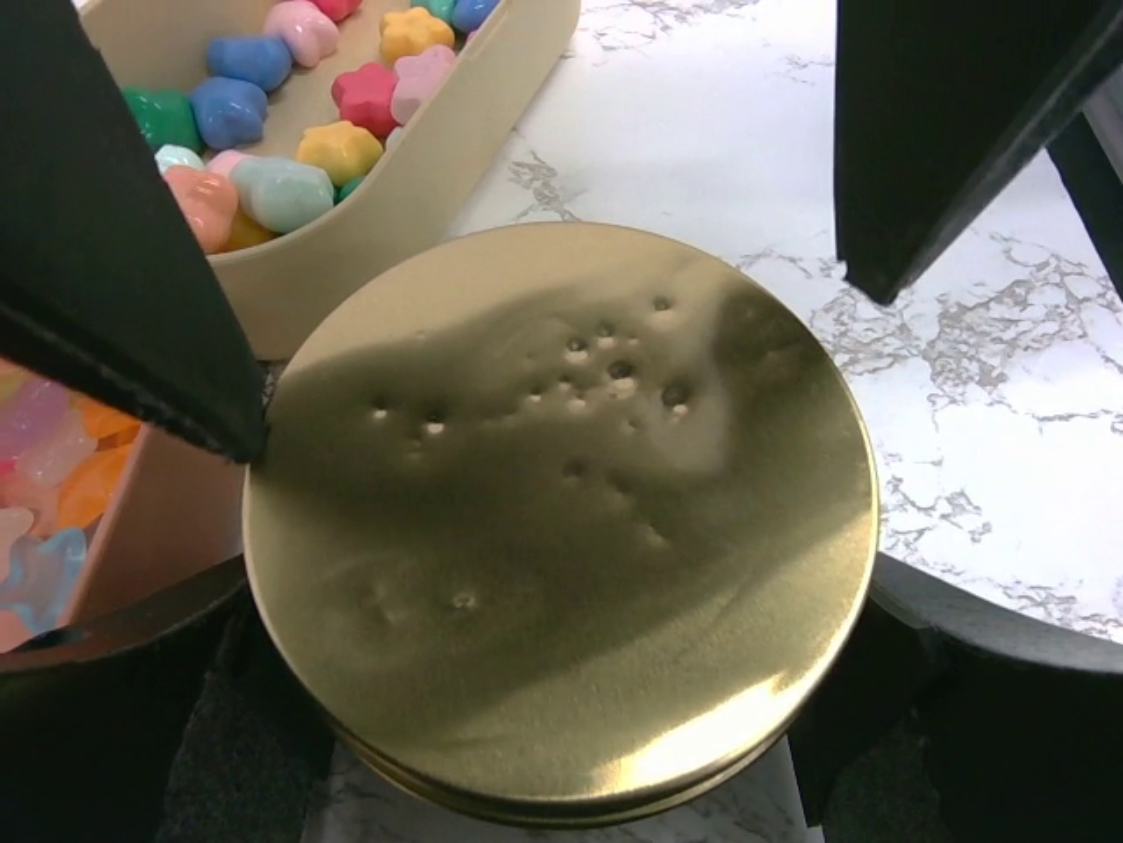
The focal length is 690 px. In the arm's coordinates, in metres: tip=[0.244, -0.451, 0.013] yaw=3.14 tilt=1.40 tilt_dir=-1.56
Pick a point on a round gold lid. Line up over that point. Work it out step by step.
Round gold lid: pixel (564, 490)
Spot straight below the gripper: (564, 510)
Error right in the picture ~ 0.004 m
Error up in the picture ~ -0.023 m (as if seen from straight overhead; perspective puts the point's pixel above the landing spot)
Picture right, in the arm's axes = (cos(yaw), sin(yaw)) = (cos(3.14), sin(3.14)) = (-1.000, 0.002)
Picture up, in the arm's axes = (-sin(yaw), cos(yaw)) = (-0.002, -1.000)
Move = error right * picture right + error up * picture up = 0.004 * (-1.000, 0.002) + (-0.023) * (-0.002, -1.000) = (-0.004, 0.023) m
Target = tip + move = (0.244, -0.451) + (-0.004, 0.023) = (0.240, -0.428) m
Length of the move = sqrt((-0.004)**2 + 0.023**2) = 0.023 m
Lined up to begin with (within 0.02 m)? 0.023 >= 0.02, so no
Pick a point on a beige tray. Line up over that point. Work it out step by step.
Beige tray: pixel (283, 285)
Spot straight below the gripper: (564, 510)
Error right in the picture ~ -0.058 m
Error up in the picture ~ 0.040 m
Picture right, in the arm's axes = (cos(yaw), sin(yaw)) = (cos(3.14), sin(3.14)) = (-1.000, 0.002)
Picture up, in the arm's axes = (-sin(yaw), cos(yaw)) = (-0.002, -1.000)
Move = error right * picture right + error up * picture up = -0.058 * (-1.000, 0.002) + 0.040 * (-0.002, -1.000) = (0.058, -0.040) m
Target = tip + move = (0.244, -0.451) + (0.058, -0.040) = (0.302, -0.491) m
Length of the move = sqrt(0.058**2 + (-0.040)**2) = 0.070 m
Lined up to begin with (within 0.02 m)? 0.070 >= 0.02, so no
